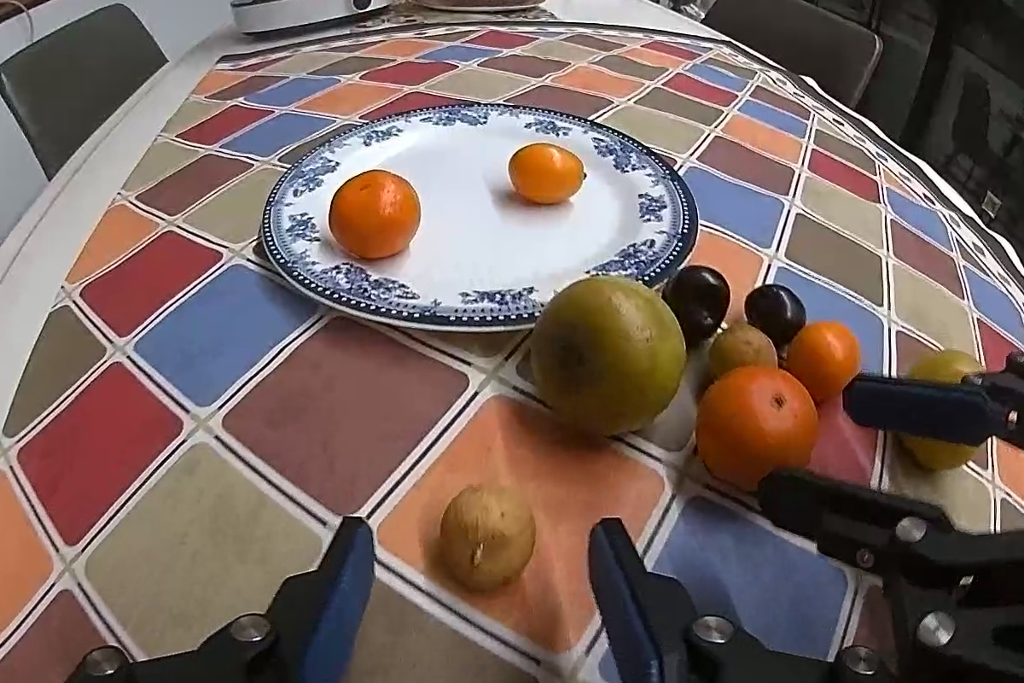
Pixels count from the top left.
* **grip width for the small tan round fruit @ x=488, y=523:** 0.025 m
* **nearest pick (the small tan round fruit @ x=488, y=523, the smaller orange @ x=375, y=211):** the small tan round fruit
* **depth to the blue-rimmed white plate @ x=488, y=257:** 0.225 m
